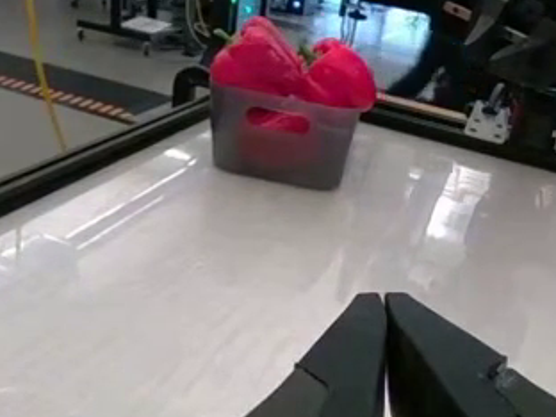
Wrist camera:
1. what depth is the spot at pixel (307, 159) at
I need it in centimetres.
The spot at pixel (307, 159) sits about 54.7 cm away.
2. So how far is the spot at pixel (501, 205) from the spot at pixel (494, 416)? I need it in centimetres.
About 55.6 cm, straight-line.
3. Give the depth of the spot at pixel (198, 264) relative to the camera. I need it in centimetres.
About 41.8 cm.
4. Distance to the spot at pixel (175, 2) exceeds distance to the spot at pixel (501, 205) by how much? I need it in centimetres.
The gap is 434.7 cm.
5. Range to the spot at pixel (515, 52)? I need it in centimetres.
Its depth is about 48.6 cm.
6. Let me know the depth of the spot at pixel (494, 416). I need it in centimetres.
I'd estimate 5.9 cm.
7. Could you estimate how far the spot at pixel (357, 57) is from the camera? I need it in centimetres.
It's roughly 58.2 cm from the lens.
